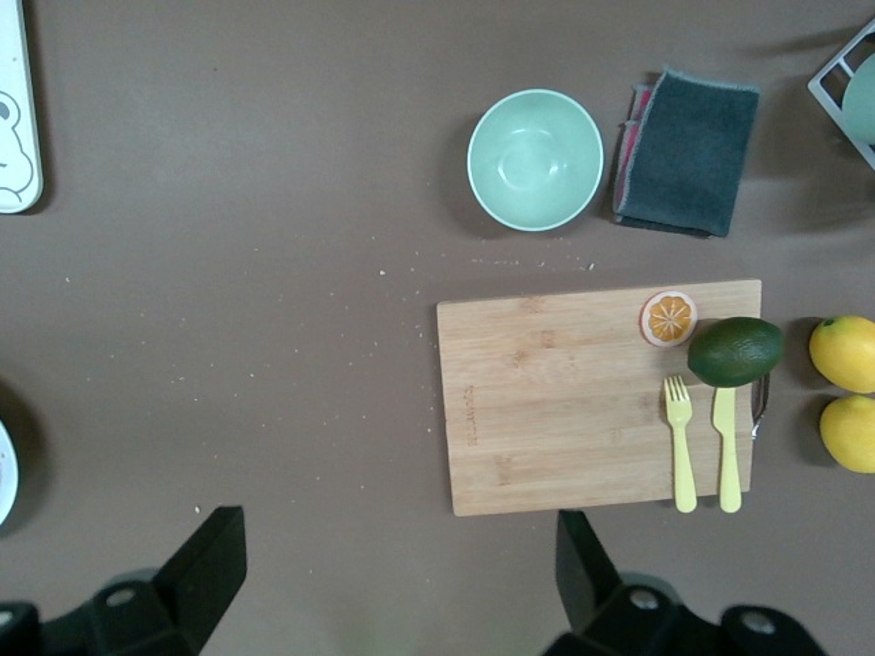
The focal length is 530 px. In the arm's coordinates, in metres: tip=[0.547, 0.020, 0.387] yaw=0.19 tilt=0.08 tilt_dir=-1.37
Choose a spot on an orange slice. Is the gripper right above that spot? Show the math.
Orange slice: pixel (670, 315)
Where the gripper would land: (426, 315)
Error right in the picture ≈ 0.248 m
Error up in the picture ≈ 0.000 m
Picture right, in the arm's axes = (cos(yaw), sin(yaw)) = (cos(0.19), sin(0.19)) = (0.982, 0.189)
Picture up, in the arm's axes = (-sin(yaw), cos(yaw)) = (-0.189, 0.982)
Move = error right × picture right + error up × picture up = 0.248 × (0.982, 0.189) + 0.000 × (-0.189, 0.982) = (0.244, 0.047) m
New position = tip + move = (0.547, 0.020) + (0.244, 0.047) = (0.791, 0.067) m
Distance to move = √(0.244² + 0.047²) = 0.248 m
Lined up (within 0.02 m)? 0.248 ≥ 0.02, so no
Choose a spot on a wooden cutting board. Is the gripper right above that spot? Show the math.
Wooden cutting board: pixel (557, 424)
Where the gripper would land: (426, 315)
Error right in the picture ≈ 0.136 m
Error up in the picture ≈ -0.117 m
Picture right, in the arm's axes = (cos(yaw), sin(yaw)) = (cos(0.19), sin(0.19)) = (0.982, 0.189)
Picture up, in the arm's axes = (-sin(yaw), cos(yaw)) = (-0.189, 0.982)
Move = error right × picture right + error up × picture up = 0.136 × (0.982, 0.189) + (-0.117) × (-0.189, 0.982) = (0.156, -0.089) m
New position = tip + move = (0.547, 0.020) + (0.156, -0.089) = (0.703, -0.069) m
Distance to move = √(0.156² + (-0.089)²) = 0.180 m
Lined up (within 0.02 m)? 0.180 ≥ 0.02, so no
